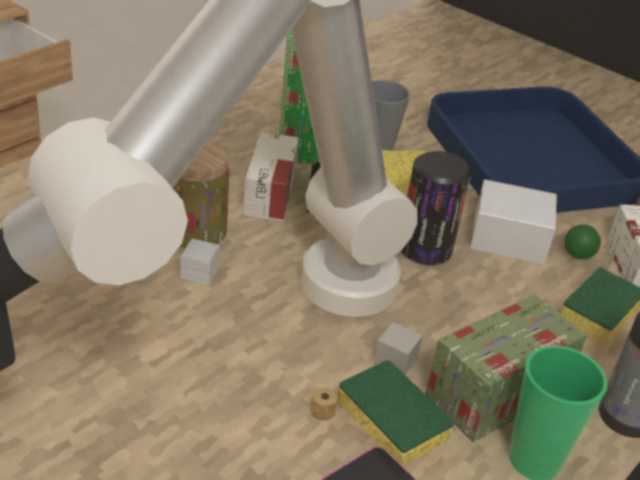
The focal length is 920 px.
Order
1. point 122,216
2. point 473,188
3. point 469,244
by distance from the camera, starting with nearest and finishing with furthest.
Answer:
point 122,216 → point 469,244 → point 473,188

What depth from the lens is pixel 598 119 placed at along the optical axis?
52.41 inches

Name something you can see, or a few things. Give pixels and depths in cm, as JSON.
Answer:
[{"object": "ball", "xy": [582, 241], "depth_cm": 108.7}, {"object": "cup", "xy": [551, 416], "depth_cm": 77.6}]

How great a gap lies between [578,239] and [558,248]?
4.4 cm

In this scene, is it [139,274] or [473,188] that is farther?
[473,188]

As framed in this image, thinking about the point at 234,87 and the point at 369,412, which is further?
the point at 369,412

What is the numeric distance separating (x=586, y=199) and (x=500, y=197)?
15.5 centimetres

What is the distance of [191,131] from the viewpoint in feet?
2.128

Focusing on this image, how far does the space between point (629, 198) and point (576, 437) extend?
51.0 centimetres

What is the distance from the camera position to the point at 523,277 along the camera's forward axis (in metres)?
1.076

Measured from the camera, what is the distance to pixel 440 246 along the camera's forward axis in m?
1.056

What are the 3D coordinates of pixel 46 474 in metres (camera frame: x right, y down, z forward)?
(-0.236, 0.202, 0.789)

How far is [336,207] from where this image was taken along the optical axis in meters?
0.933

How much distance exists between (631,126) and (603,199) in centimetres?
25.7

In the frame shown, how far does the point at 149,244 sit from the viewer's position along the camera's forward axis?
2.062 feet

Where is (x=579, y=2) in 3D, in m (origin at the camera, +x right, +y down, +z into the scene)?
(0.438, -0.401, 1.545)

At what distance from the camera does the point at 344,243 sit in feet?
3.066

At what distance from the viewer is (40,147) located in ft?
2.105
